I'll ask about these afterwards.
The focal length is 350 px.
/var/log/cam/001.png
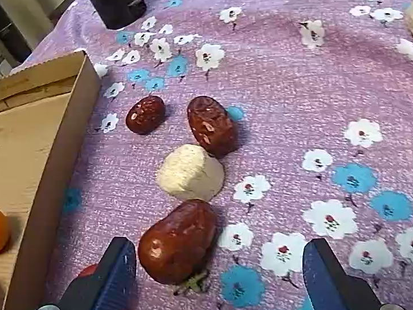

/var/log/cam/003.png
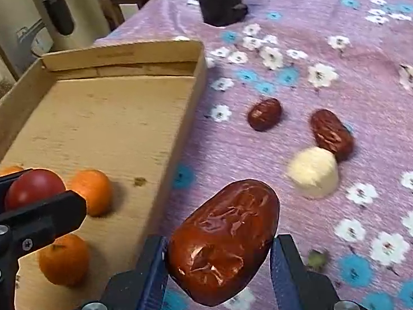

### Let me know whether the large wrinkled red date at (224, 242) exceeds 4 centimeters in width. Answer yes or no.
no

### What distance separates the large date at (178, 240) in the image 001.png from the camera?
16.5 centimeters

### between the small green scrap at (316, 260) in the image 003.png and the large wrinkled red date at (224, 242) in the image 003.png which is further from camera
the small green scrap

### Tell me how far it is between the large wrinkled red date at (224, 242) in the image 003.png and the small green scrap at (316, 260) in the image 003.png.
11.4 centimeters

